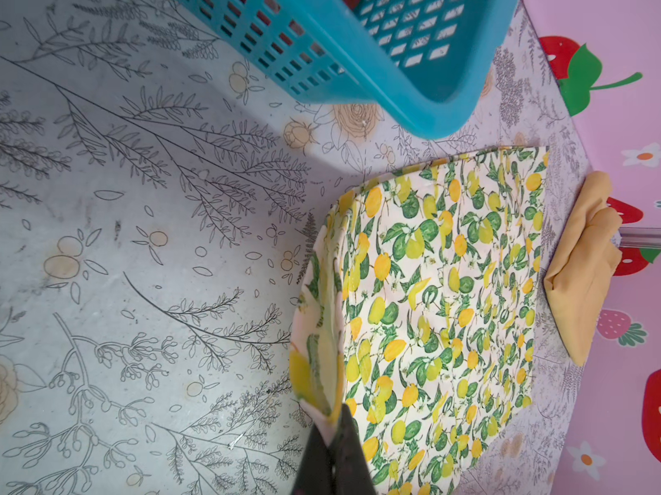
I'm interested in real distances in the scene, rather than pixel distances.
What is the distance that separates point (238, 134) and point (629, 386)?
84.2 cm

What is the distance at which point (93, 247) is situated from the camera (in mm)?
143

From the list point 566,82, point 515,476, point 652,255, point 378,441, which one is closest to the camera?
point 378,441

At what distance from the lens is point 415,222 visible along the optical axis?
247mm

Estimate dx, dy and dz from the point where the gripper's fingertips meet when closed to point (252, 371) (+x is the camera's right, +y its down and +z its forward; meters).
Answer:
(-0.055, 0.027, 0.099)

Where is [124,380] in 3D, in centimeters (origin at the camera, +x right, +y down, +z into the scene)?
(-11.5, 6.9, 15.3)

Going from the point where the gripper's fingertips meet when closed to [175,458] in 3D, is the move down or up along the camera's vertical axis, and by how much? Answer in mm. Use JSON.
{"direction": "down", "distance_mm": 69}

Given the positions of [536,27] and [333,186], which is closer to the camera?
[333,186]

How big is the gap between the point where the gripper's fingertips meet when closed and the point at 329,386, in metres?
0.010

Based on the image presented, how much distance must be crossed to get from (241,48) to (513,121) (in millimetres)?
326

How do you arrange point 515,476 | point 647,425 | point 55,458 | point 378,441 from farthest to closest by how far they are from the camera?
1. point 647,425
2. point 515,476
3. point 378,441
4. point 55,458

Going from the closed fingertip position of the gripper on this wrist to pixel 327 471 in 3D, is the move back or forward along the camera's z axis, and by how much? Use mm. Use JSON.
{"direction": "back", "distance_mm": 28}

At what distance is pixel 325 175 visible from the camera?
0.209m

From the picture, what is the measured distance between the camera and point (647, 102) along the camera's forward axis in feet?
1.269

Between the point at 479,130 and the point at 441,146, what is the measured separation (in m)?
0.067

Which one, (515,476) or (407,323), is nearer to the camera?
(407,323)

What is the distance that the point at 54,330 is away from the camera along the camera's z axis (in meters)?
0.137

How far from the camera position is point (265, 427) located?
0.200 m

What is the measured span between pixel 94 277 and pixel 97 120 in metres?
0.073

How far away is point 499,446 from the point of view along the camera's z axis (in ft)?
1.312

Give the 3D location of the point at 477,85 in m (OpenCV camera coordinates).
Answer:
(0.066, -0.068, 0.126)

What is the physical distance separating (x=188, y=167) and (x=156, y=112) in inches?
1.13

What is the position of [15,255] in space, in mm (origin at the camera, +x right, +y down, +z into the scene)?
(-144, 3, 129)

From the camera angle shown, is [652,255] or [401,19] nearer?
[401,19]

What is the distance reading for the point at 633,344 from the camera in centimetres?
57.1

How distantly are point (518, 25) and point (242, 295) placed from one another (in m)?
0.406

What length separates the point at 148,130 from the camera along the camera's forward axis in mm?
151
